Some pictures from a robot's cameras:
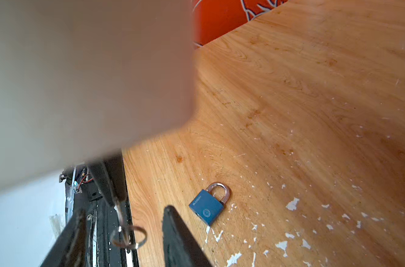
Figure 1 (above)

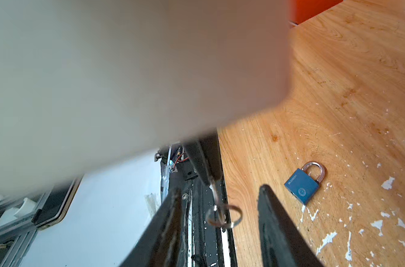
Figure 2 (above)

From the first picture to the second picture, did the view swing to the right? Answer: no
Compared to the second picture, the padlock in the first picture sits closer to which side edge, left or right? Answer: left
